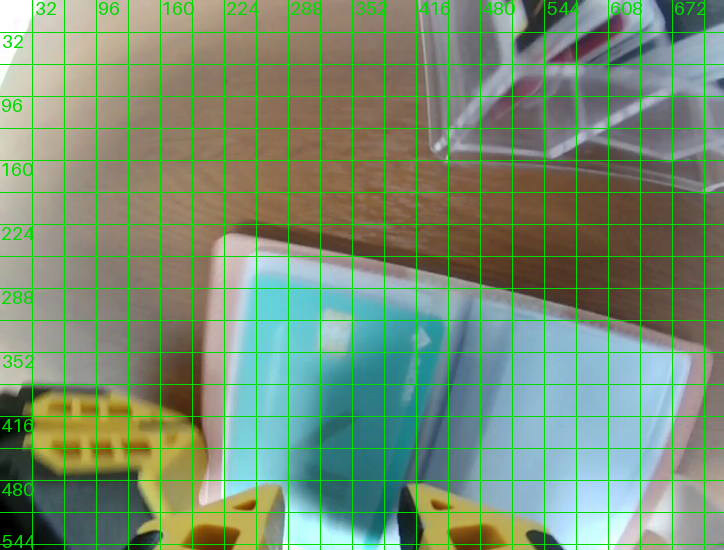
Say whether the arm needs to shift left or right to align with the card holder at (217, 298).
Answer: Left
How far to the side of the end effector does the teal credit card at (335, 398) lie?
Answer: 0.8 cm left
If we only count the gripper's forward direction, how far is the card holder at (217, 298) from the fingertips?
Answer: 5.1 cm
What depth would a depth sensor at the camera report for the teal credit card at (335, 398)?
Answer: 10.4 cm
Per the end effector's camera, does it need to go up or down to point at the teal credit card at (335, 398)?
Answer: Up
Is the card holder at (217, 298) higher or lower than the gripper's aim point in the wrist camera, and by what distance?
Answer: 2.9 cm up
